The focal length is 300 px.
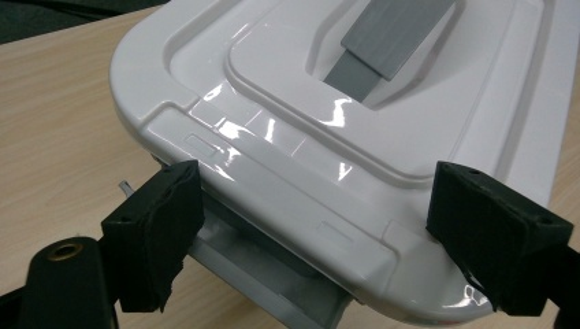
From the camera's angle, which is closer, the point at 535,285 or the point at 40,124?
the point at 535,285

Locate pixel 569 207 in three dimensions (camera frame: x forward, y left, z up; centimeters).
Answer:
(27.1, -25.7, -3.9)

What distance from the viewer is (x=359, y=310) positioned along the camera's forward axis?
20.5 centimetres

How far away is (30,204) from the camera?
21.0 cm

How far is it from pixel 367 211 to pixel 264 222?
0.032 metres

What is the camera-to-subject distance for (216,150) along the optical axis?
9.8 cm

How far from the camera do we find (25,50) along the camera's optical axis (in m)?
0.276

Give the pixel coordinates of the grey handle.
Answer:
(382,41)

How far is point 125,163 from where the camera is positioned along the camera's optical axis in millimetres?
234

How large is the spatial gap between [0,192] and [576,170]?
499 millimetres

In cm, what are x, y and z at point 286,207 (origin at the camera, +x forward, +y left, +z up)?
(9.1, 0.1, -1.3)

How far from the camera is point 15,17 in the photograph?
113.2 centimetres

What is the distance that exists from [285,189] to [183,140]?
37 millimetres

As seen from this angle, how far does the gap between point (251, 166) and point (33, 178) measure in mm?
217

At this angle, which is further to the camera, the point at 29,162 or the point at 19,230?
the point at 29,162

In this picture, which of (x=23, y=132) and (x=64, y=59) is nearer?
(x=23, y=132)

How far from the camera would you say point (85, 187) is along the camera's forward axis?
0.726 feet

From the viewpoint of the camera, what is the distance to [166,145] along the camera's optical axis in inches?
3.82
